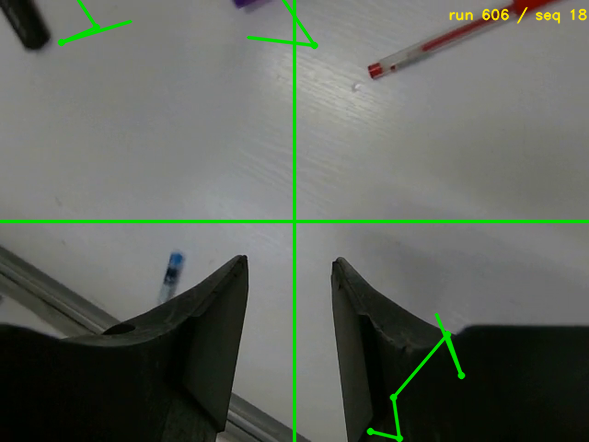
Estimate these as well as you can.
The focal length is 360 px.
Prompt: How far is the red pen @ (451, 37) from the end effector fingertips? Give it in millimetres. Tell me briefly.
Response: 169 mm from the fingertips.

